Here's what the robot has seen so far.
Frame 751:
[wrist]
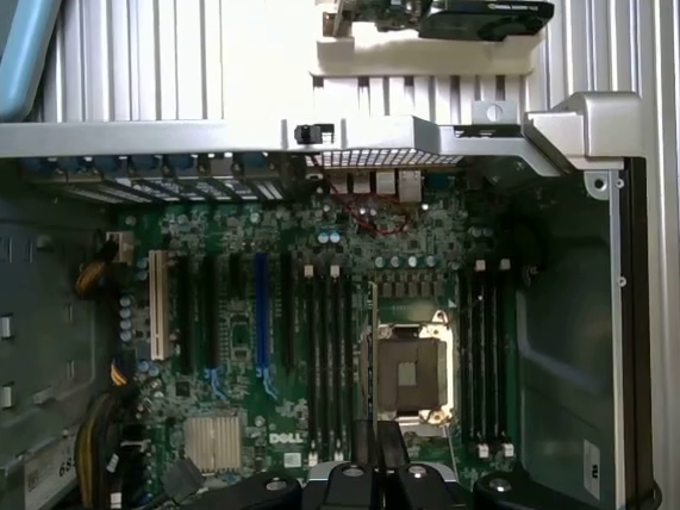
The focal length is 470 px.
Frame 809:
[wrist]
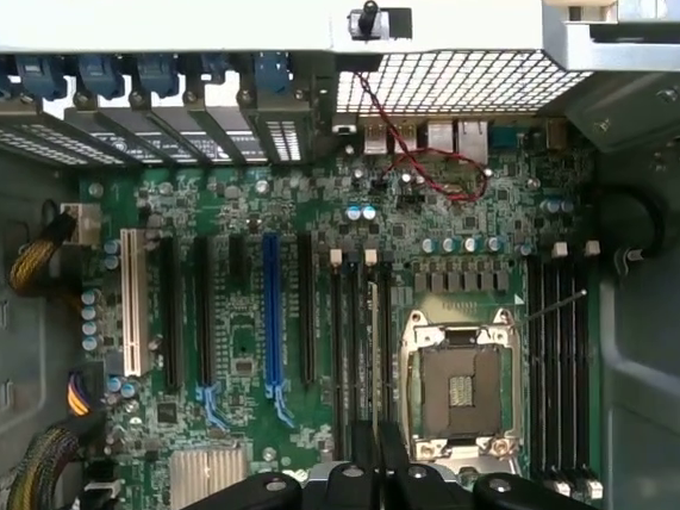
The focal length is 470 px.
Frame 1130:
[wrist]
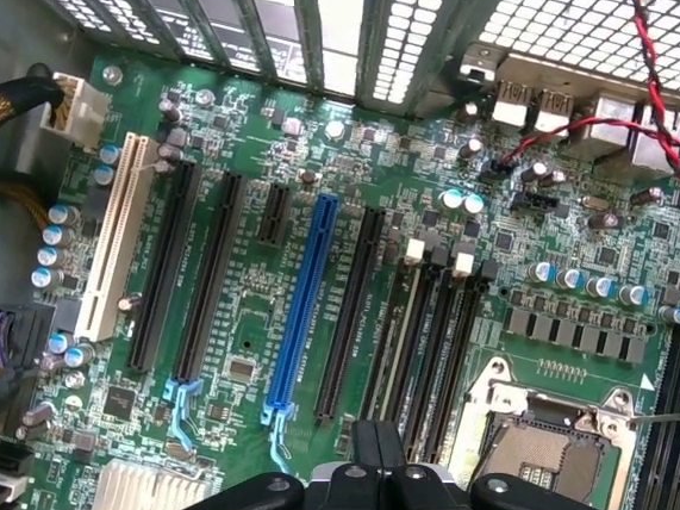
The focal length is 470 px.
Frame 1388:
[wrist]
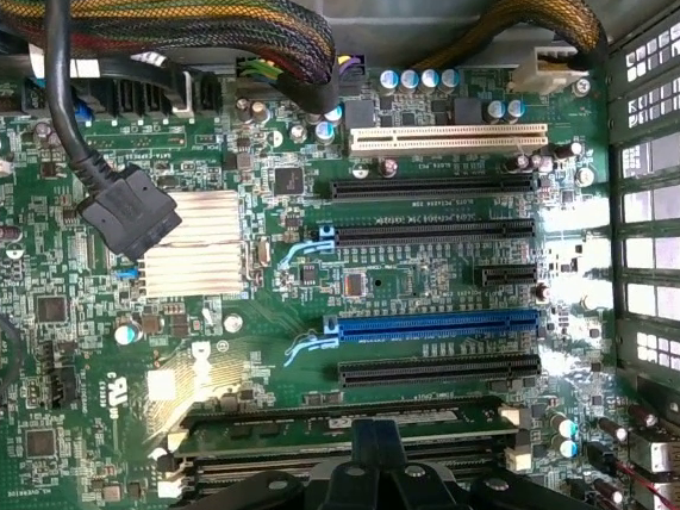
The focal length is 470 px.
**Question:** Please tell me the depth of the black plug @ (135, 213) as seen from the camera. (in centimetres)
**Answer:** 14.2 cm

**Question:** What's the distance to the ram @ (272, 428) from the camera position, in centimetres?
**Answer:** 19.8 cm

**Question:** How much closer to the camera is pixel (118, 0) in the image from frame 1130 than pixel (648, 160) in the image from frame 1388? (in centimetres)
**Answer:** 3.4 cm

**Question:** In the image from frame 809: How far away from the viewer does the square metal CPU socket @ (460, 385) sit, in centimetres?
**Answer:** 29.4 cm

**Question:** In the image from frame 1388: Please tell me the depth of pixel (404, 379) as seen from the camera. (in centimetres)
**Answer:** 20.4 cm

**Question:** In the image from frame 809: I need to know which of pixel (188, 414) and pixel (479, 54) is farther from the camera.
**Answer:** pixel (188, 414)

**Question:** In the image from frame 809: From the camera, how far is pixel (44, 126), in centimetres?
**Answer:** 19.4 cm

